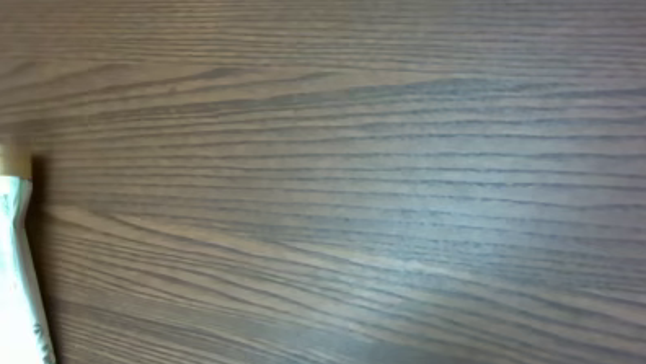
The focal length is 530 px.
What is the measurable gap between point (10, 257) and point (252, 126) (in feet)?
0.668

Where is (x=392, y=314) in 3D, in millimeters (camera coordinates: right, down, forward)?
(43, 84, 342)

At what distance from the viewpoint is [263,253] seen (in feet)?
1.197

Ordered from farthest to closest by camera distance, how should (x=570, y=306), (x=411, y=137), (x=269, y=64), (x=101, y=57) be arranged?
(x=101, y=57) → (x=269, y=64) → (x=411, y=137) → (x=570, y=306)

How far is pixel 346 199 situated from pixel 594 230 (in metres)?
0.144

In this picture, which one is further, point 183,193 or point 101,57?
point 101,57

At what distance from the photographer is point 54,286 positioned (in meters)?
0.392

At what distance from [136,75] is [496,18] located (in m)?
0.261

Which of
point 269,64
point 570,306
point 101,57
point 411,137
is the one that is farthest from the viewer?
point 101,57

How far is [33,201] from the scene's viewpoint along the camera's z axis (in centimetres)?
40.9

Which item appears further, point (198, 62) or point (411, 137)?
point (198, 62)

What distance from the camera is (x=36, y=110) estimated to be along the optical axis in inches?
16.69

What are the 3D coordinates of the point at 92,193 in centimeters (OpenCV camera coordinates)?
(-18.4, 0.9, 40.0)

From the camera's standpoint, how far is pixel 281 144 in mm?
376

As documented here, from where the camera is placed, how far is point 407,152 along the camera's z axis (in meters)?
0.359

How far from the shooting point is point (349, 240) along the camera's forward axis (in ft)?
1.167

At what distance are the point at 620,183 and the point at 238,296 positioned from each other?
0.242 m

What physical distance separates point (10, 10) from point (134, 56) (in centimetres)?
14.5

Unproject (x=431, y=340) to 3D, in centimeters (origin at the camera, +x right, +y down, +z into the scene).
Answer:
(6.6, 9.8, 33.5)

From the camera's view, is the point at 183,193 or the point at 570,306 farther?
the point at 183,193

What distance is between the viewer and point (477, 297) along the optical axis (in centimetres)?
33.5

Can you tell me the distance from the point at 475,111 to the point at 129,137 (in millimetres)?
250

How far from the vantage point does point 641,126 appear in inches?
13.25
